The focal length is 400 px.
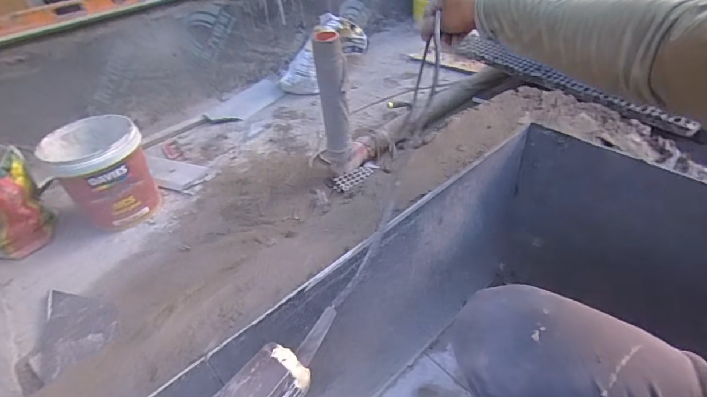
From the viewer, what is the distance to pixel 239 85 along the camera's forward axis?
2341 millimetres

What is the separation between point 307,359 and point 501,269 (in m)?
0.627

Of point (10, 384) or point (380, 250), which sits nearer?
point (380, 250)

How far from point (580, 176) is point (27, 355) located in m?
1.387

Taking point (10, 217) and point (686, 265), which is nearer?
point (686, 265)

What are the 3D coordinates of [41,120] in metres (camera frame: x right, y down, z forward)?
(-1.389, -0.346, 1.803)

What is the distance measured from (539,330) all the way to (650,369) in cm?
10.7

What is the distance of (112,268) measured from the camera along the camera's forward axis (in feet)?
4.592

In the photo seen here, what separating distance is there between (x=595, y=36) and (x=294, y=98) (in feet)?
6.540

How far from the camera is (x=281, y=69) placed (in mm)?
2498

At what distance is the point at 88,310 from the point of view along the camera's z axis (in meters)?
1.169

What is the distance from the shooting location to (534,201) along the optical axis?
71.6cm

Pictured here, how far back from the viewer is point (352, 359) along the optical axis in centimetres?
59.7

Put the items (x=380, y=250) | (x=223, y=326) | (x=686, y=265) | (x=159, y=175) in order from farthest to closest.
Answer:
(x=159, y=175) > (x=686, y=265) > (x=380, y=250) > (x=223, y=326)

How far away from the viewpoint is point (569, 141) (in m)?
0.611

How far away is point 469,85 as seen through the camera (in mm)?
1999

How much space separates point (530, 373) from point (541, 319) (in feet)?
0.150

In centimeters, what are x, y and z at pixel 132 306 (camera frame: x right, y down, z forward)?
(-65.8, 32.3, 120.8)

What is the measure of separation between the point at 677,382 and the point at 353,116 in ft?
5.744

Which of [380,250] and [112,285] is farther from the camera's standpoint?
[112,285]

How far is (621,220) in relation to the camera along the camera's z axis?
0.626 meters

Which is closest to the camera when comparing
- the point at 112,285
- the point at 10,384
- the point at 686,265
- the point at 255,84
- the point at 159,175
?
the point at 686,265

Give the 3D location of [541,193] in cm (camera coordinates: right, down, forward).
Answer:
(32.4, -0.9, 69.7)
